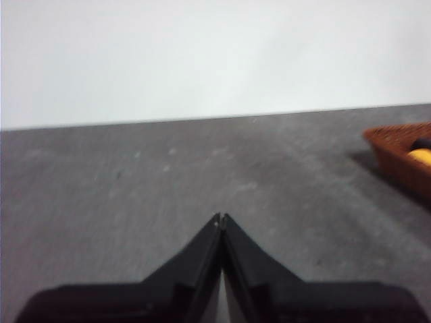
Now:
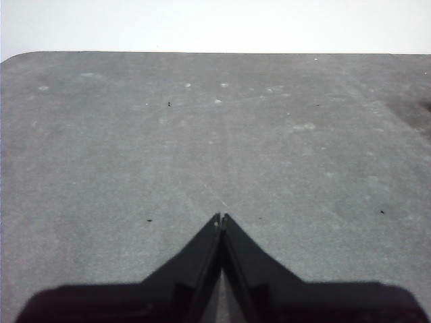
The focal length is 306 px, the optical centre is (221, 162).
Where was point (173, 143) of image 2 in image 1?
[124, 216]
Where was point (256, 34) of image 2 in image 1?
[199, 102]
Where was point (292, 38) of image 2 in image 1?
[232, 104]
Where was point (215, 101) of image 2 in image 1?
[164, 168]
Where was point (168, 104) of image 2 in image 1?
[118, 176]
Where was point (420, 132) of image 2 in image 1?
[347, 182]
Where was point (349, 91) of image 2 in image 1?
[285, 148]
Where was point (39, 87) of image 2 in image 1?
out of view
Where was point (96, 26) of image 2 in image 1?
[44, 104]
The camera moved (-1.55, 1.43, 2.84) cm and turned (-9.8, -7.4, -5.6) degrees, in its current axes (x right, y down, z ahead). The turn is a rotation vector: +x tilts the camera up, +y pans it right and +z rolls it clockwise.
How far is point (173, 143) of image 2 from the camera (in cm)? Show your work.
In image 1: (124, 216)
Lens distortion: small
With the camera's turn undone = (124, 216) rotated by (9.8, 7.4, 5.6) degrees = (165, 155)
Shift in y = 155 - 143 = 12 px
Pixels from centre = 155 - 162 = -7 px
Depth = (focal length · move down - pixels from centre · move ahead) / shift = (306 · 1.43 - (-7) · 2.84) / 12 = (437.58 - (-19.88)) / 12 = 457.46 / 12 = 38.1 cm
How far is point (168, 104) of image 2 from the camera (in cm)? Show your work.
In image 1: (118, 176)
Lens distortion: small
With the camera's turn undone = (118, 176) rotated by (9.8, 7.4, 5.6) degrees = (161, 116)
Shift in y = 116 - 104 = 12 px
Pixels from centre = 116 - 162 = -46 px
Depth = (focal length · move down - pixels from centre · move ahead) / shift = (306 · 1.43 - (-46) · 2.84) / 12 = (437.58 - (-130.64)) / 12 = 568.22 / 12 = 47.4 cm
